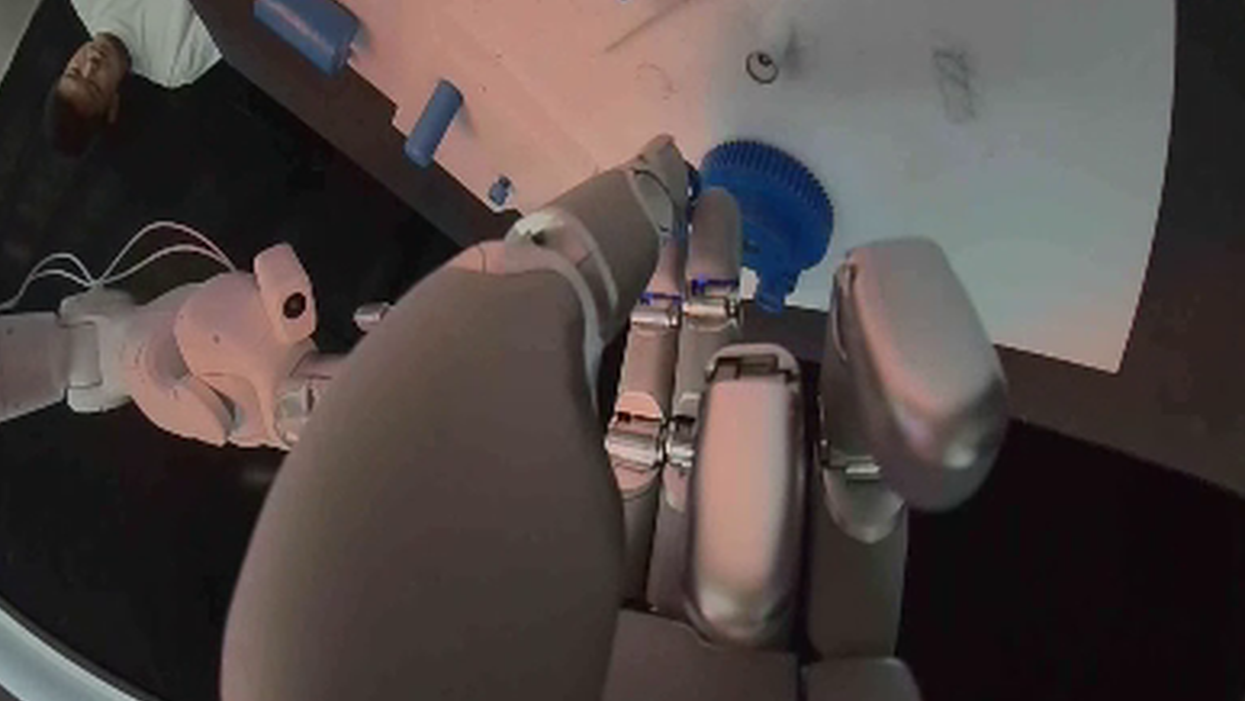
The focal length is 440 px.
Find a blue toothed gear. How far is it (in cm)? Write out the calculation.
Location: (789, 220)
Edges: (742, 142), (804, 273)
Span in pixels = sqrt((804 - 742)**2 + (273 - 142)**2) = 145 px
Physical span ~ 5.2 cm
Distance = focal length * physical span / span in pixels = 440 * 5.2 / 145 = 15.8 cm
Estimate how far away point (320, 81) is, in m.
0.374
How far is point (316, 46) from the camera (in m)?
0.207
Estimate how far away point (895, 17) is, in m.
0.079
